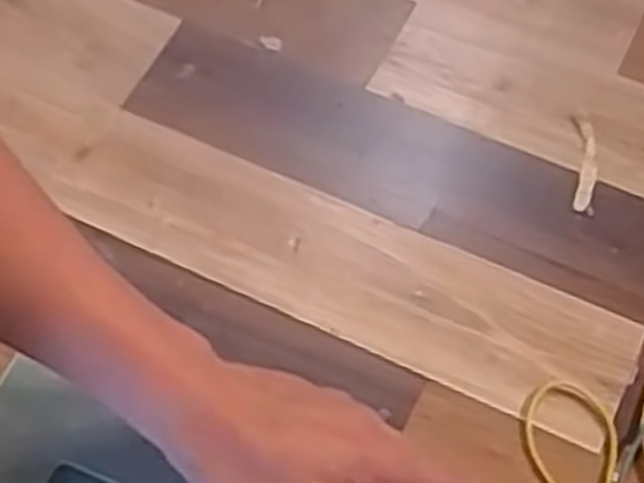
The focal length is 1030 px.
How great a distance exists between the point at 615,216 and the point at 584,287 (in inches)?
5.22

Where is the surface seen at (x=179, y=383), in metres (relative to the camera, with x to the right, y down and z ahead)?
(-0.062, 0.062, 0.452)

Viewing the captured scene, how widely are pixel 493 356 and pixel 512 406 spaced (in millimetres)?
77

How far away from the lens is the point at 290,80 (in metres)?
1.657

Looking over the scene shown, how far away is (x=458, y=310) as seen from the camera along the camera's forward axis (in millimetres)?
1485

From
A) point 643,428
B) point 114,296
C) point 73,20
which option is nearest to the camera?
point 114,296

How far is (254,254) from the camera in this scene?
1.537m

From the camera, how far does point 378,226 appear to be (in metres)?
1.553

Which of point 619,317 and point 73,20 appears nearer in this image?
point 619,317

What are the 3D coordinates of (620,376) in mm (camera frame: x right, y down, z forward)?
(413, 187, 1402)

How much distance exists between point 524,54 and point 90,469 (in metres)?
1.306

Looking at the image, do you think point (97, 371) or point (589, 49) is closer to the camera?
point (97, 371)

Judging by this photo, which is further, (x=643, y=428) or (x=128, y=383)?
(x=643, y=428)

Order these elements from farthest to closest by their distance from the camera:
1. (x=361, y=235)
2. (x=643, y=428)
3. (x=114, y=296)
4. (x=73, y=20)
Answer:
(x=73, y=20) > (x=361, y=235) > (x=643, y=428) > (x=114, y=296)

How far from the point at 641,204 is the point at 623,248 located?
0.079m

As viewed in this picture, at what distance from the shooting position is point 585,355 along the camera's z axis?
1428mm

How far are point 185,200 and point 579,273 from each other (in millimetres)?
602

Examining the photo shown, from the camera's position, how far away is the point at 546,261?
150.4cm

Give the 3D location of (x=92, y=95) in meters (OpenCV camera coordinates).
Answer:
(-0.373, -0.239, 1.684)

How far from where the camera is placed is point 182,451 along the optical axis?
459mm

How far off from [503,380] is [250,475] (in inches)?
39.86

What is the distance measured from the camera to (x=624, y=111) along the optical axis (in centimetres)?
160.0

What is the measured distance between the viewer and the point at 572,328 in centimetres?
145.1
